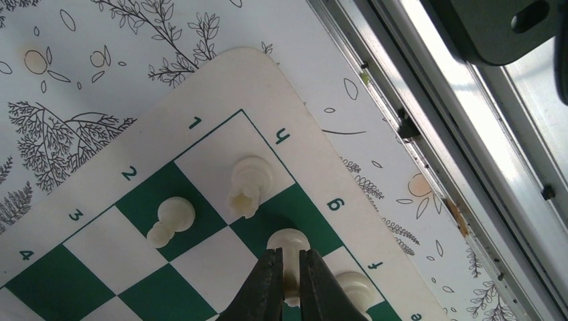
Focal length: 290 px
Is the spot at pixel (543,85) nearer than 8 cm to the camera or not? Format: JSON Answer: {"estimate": false}
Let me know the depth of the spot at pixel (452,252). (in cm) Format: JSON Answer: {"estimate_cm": 13.0}
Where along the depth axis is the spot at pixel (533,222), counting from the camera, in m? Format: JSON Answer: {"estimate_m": 0.118}
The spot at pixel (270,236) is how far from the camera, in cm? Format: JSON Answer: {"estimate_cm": 12.8}
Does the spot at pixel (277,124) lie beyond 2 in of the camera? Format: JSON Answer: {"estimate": true}
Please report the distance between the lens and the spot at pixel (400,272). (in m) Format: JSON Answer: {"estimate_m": 0.133}
